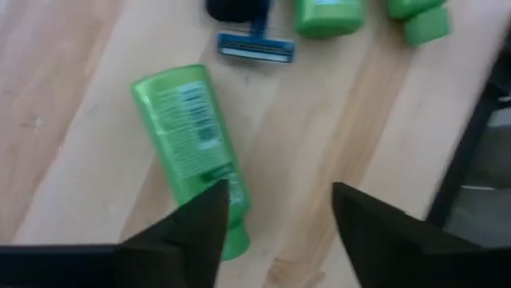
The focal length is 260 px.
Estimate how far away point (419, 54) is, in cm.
17.5
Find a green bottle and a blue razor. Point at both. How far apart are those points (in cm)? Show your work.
Green bottle: at (188, 132), depth ≈ 11.9 cm
Blue razor: at (255, 48), depth ≈ 13.6 cm
Difference in the image plane ≈ 5.5 cm
Depth difference = 13.6 − 11.9 = 1.7 cm
Total distance = √(difference in the image plane² + depth difference²) = √(5.5² + 1.7²) = 5.8 cm
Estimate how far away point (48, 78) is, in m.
0.125
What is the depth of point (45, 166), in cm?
12.8
